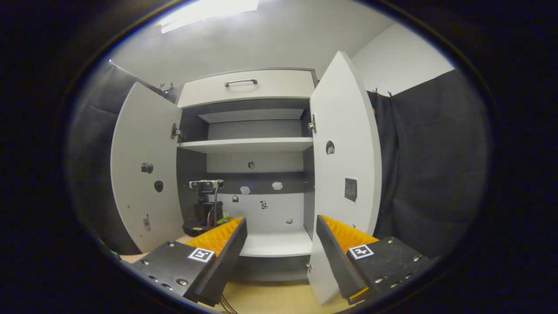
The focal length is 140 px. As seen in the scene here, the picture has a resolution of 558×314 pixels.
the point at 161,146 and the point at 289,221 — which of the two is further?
the point at 289,221

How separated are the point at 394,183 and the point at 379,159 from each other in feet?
3.423

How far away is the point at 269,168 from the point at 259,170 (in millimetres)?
50

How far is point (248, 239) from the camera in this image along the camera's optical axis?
563 millimetres

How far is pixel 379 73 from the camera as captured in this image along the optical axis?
926 millimetres

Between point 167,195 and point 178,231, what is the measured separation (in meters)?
0.156

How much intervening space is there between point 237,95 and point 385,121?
1.056 m

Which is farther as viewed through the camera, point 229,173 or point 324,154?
point 229,173

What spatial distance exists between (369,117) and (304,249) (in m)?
0.577

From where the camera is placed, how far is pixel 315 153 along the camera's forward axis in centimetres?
39.4

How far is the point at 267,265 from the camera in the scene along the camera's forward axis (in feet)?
1.738

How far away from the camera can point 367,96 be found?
0.517ft

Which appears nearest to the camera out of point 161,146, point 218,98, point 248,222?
point 161,146

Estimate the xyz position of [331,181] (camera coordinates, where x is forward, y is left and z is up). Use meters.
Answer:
(0.290, -0.114, -0.053)

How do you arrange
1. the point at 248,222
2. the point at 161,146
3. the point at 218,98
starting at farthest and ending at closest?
1. the point at 248,222
2. the point at 218,98
3. the point at 161,146

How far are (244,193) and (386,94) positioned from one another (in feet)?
5.038

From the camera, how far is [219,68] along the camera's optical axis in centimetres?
125.1

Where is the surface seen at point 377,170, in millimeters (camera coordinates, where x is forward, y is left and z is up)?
(149, -126, -15)

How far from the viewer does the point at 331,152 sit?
0.283 metres

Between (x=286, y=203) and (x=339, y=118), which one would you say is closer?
(x=339, y=118)

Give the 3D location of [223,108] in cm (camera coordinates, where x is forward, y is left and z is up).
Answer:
(46.7, 21.3, 22.1)

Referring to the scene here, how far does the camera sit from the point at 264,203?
27.31 inches

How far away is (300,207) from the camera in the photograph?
699mm
